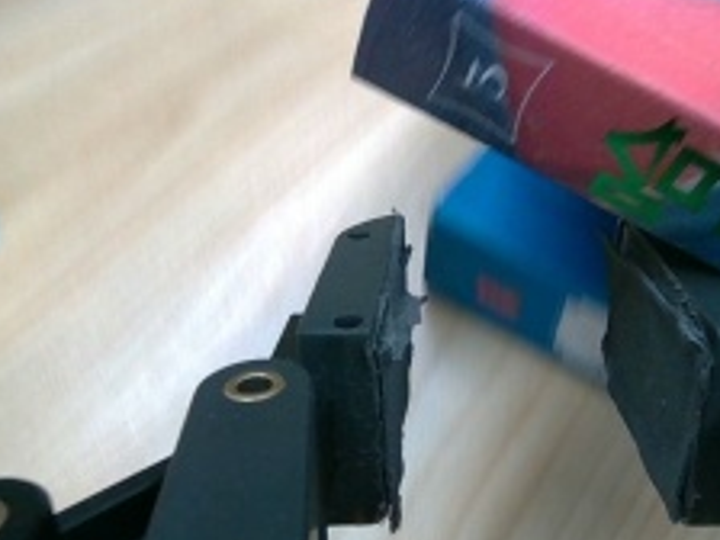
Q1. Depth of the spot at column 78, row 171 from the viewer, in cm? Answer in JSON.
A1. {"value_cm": 20.8}

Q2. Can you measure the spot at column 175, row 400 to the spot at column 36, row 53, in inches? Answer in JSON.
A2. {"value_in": 5.6}

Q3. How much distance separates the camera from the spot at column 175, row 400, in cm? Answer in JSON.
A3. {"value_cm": 16.2}

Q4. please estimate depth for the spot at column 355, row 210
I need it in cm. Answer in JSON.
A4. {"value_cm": 19.3}

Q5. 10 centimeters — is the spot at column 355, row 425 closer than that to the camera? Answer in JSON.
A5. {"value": true}

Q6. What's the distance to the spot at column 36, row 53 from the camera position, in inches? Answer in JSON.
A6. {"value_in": 9.5}

